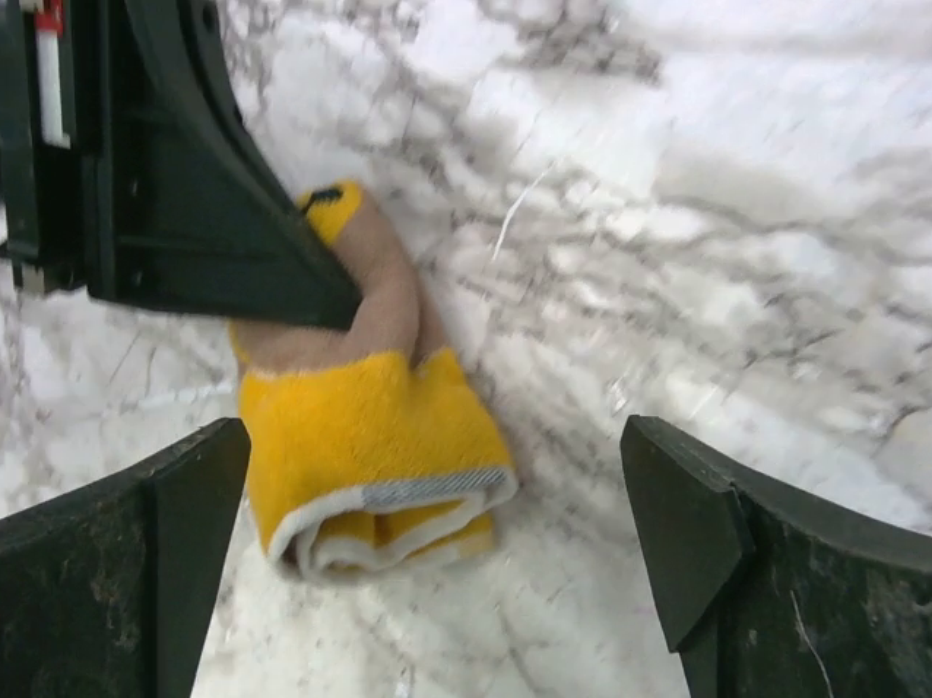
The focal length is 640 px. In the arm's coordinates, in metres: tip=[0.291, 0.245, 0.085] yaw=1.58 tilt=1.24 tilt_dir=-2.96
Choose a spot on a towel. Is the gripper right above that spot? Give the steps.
Towel: at (380, 479)
Where the gripper would land: (517, 460)
Gap right in the picture ≈ -0.027 m
Gap up in the picture ≈ -0.008 m
Picture right, in the arm's axes = (cos(yaw), sin(yaw)) = (cos(1.58), sin(1.58)) = (-0.009, 1.000)
Picture up, in the arm's axes = (-sin(yaw), cos(yaw)) = (-1.000, -0.009)
Move = gap right × picture right + gap up × picture up = -0.027 × (-0.009, 1.000) + (-0.008) × (-1.000, -0.009) = (0.008, -0.027) m
Target = tip + move = (0.291, 0.245) + (0.008, -0.027) = (0.299, 0.218) m
Distance to move = √(0.008² + (-0.027)²) = 0.028 m
Lined up (within 0.02 m)? 0.028 ≥ 0.02, so no
